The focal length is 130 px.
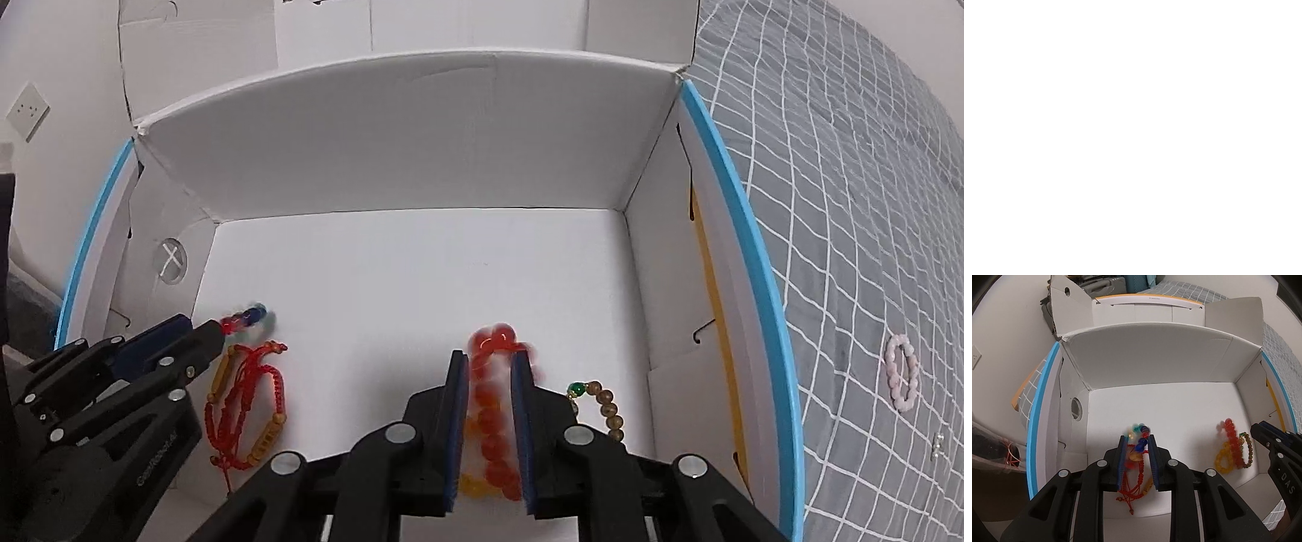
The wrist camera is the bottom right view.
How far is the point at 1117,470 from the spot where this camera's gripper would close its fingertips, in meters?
0.058

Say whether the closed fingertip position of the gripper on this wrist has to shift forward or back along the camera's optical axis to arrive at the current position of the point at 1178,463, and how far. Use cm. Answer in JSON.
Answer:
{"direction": "back", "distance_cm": 5.7}

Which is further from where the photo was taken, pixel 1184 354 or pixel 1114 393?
pixel 1114 393

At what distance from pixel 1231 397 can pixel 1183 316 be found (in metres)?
0.270

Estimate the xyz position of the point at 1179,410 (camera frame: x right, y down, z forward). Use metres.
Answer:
(0.074, 0.000, 0.204)

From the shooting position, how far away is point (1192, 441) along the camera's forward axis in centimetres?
18.3

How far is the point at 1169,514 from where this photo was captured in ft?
0.452

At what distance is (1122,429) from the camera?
7.60 inches

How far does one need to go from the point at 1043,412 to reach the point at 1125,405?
0.137m

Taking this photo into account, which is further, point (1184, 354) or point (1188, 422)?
point (1188, 422)

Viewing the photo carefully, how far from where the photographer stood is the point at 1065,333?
0.383 feet

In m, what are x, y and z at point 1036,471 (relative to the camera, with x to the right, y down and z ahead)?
(-0.076, 0.047, 0.066)

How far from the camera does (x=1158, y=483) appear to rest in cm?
6.3

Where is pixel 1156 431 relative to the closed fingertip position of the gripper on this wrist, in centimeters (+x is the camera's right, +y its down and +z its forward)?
(3.2, -0.2, 6.0)

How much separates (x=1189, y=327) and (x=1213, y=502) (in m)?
0.169

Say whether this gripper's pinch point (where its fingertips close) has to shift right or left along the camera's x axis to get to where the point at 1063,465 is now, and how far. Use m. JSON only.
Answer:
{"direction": "left", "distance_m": 0.077}

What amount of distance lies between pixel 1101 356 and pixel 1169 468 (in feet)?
0.500

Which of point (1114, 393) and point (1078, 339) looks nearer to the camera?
point (1078, 339)

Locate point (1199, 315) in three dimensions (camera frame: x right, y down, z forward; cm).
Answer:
(20.1, -30.0, 27.7)

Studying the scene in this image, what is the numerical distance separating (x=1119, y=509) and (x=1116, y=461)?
129 millimetres

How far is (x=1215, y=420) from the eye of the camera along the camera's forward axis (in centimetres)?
19.6

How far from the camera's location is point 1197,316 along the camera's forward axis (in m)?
0.280

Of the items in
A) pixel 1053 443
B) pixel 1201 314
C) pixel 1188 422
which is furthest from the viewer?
pixel 1201 314

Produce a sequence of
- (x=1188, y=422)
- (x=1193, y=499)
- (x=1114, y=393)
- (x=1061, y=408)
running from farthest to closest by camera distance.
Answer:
(x=1114, y=393)
(x=1188, y=422)
(x=1061, y=408)
(x=1193, y=499)

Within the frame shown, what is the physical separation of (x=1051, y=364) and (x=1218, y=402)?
0.271m

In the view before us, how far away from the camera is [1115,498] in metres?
0.151

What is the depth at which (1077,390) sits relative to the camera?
175 mm
